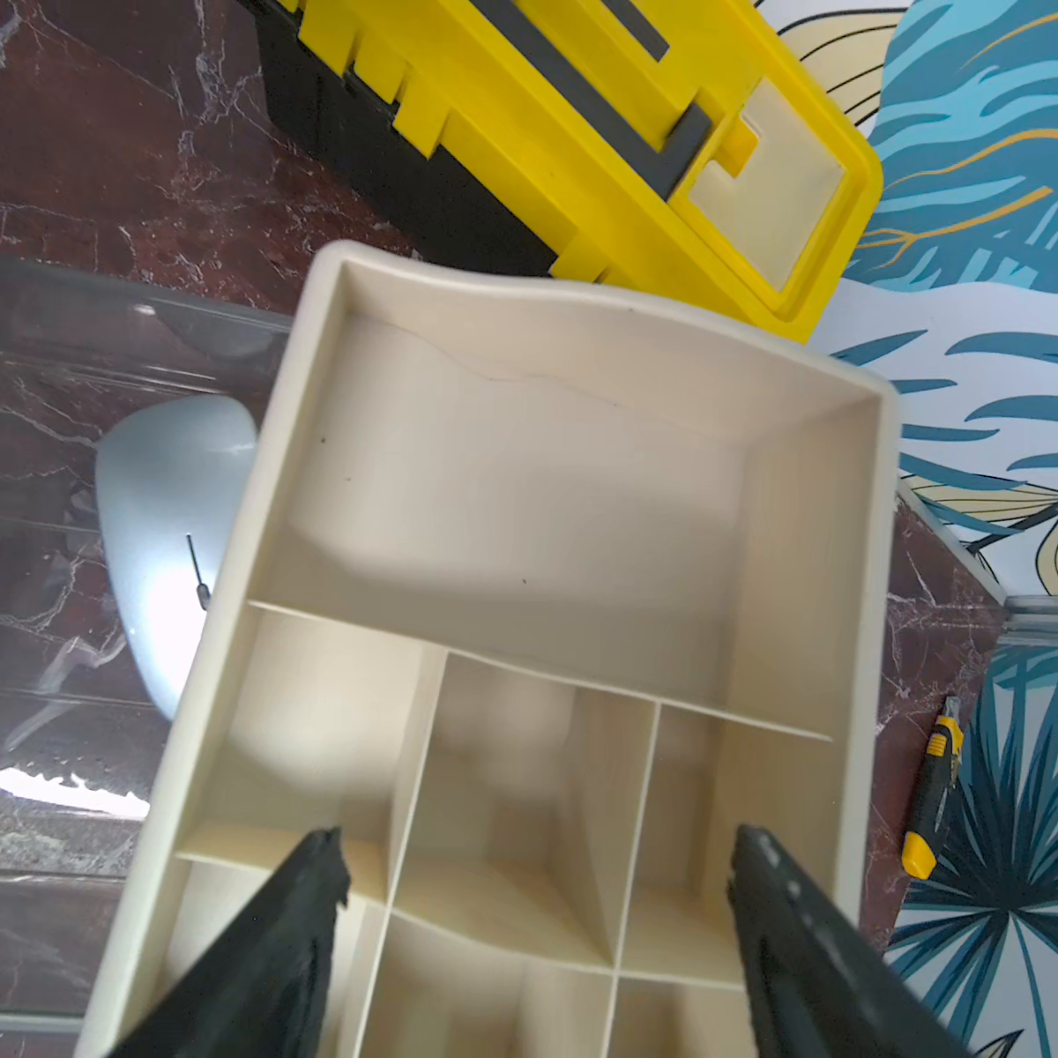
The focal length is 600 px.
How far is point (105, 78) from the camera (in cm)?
37.1
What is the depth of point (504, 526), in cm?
18.6
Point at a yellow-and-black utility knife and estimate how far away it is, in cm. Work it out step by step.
Position in the image: (940, 769)
Opposite edges: (915, 877), (956, 696)
Size in the image = sqrt((956 - 915)**2 + (877 - 696)**2) = 186 px
True size ~ 16.3 cm
Depth = focal length * true size / size in the image = 600 * 16.3 / 186 = 52.6 cm
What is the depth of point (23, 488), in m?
0.334
